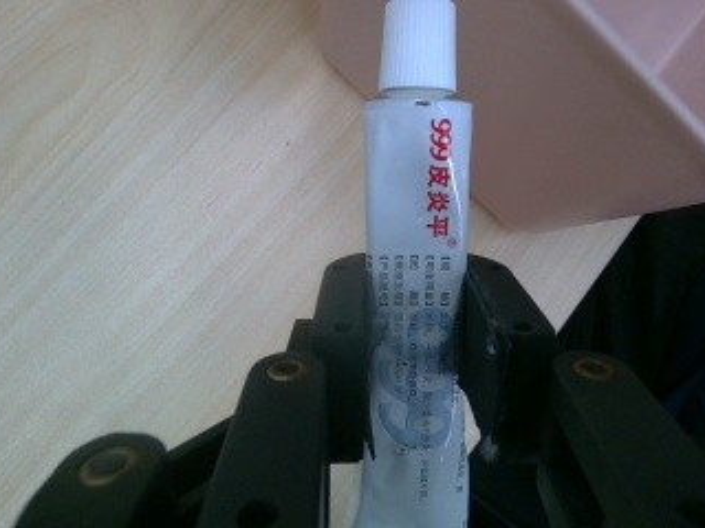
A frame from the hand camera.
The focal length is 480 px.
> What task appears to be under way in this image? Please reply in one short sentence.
The gripper is grasping a white tube.
> Please tell me whether the spot at 454,438 or the spot at 137,287 is farther from the camera.
The spot at 137,287
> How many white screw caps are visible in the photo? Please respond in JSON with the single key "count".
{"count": 1}
> Taking depth into account, what's the distance between the tube @ 415,265 and the spot at 137,287?
~14.8cm
> Given 20cm, is the spot at 644,366 nearer the camera than that? Reply YES or NO.
NO
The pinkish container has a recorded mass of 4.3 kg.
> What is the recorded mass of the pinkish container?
4.3 kg
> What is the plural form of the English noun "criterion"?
Criteria
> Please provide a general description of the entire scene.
A black two-fingered gripper holds a white tube bearing red and dark printed characters above a surface with a light wood grain. A pinkish container stands in the upper right, and a dark area is visible at the right edge.
